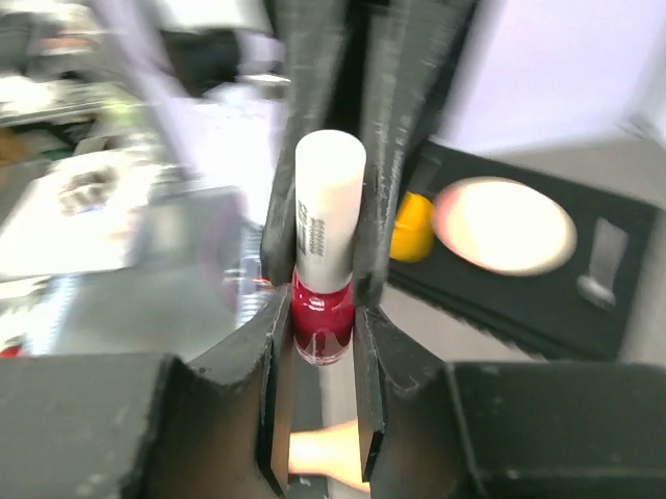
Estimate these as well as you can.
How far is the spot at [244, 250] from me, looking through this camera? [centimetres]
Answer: The camera is 75.5cm from the spot at [244, 250].
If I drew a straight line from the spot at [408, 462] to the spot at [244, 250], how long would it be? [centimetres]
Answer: roughly 71.7cm
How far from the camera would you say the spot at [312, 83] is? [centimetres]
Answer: Roughly 10.1cm.
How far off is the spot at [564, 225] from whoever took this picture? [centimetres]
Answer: 67.0cm from the camera.
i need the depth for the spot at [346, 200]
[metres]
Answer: Roughly 0.092m from the viewpoint.
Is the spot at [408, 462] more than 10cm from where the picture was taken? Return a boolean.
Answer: False
